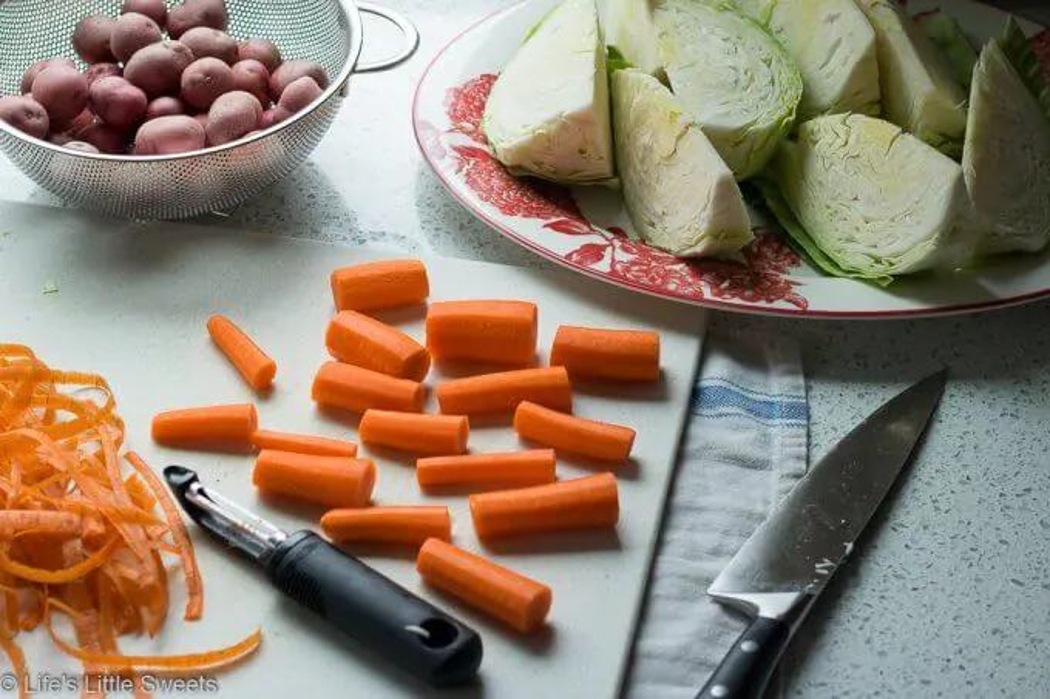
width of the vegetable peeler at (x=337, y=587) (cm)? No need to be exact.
Maybe 3 cm.
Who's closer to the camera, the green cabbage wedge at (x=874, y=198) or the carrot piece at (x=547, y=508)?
The carrot piece is closer to the camera.
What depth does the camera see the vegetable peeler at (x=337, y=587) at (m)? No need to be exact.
That's 0.82 m.
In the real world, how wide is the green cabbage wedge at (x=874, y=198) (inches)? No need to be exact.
Looks like 3 in.
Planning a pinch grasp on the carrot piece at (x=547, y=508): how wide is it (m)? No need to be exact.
0.02 m or so.
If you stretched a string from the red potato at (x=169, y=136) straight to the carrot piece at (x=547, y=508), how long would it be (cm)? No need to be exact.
My estimate is 33 cm.
